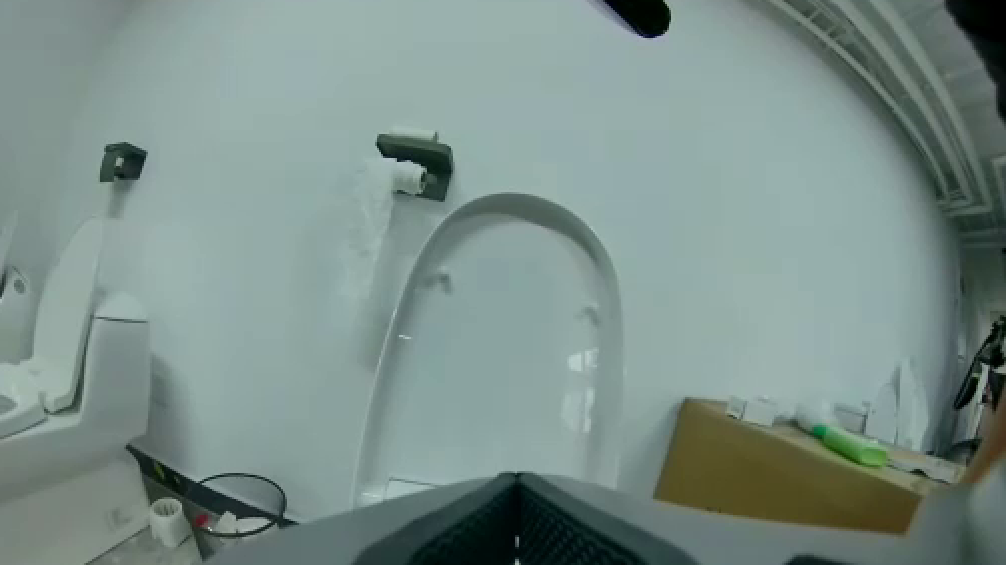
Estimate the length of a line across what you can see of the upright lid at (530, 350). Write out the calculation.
Real size ~ 37.8 cm
Endpoints: (381, 350), (622, 350)
Size in pixels = 622 - 381 = 241 px
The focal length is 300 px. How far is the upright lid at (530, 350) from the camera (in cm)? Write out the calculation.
Depth = focal length * real size / size in pixels = 300 * 37.8 / 241 = 47.1 cm
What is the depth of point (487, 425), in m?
0.46
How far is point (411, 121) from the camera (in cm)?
65.3
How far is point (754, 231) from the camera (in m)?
0.76
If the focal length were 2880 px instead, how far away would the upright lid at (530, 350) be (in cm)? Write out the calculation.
Depth = focal length * real size / size in pixels = 2880 * 37.8 / 241 = 451.7 cm
